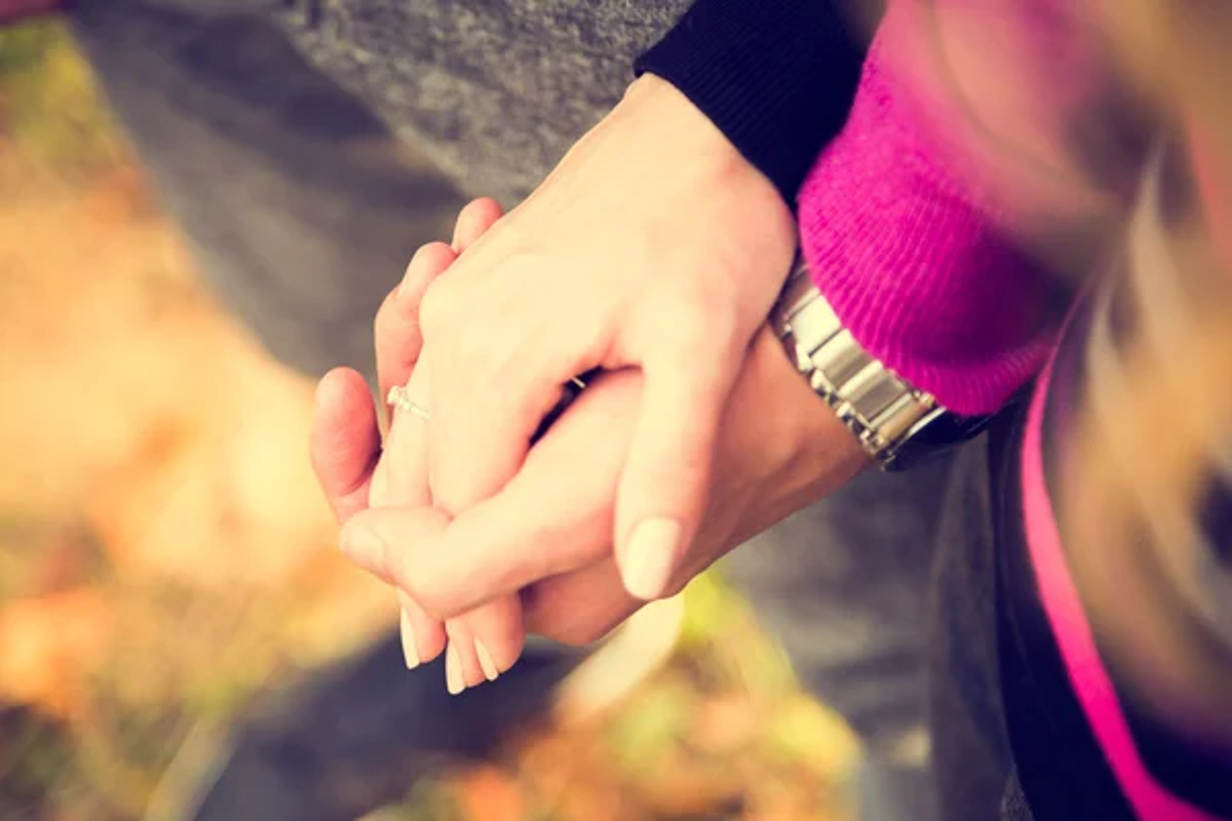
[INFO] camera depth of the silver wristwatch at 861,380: 396 mm
